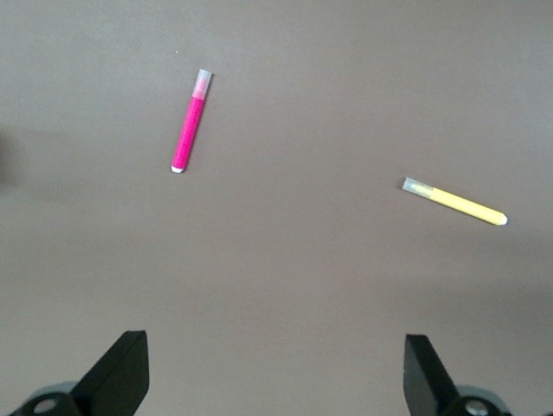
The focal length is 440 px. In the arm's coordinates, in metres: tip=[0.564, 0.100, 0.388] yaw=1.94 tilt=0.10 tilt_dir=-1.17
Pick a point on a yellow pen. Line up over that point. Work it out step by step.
Yellow pen: at (454, 201)
Spot straight below the gripper: (328, 194)
Gap right in the image ~ 0.156 m
Gap up in the image ~ -0.007 m
Image right, in the arm's axes = (cos(yaw), sin(yaw)) = (cos(1.94), sin(1.94)) = (-0.361, 0.933)
Image up, in the arm's axes = (-sin(yaw), cos(yaw)) = (-0.933, -0.361)
Move = gap right * image right + gap up * image up = 0.156 * (-0.361, 0.933) + (-0.007) * (-0.933, -0.361) = (-0.050, 0.148) m
New position = tip + move = (0.564, 0.100) + (-0.050, 0.148) = (0.514, 0.248) m
Distance to move = sqrt((-0.050)**2 + 0.148**2) = 0.156 m
Lined up already (within 0.02 m)? 0.156 >= 0.02, so no
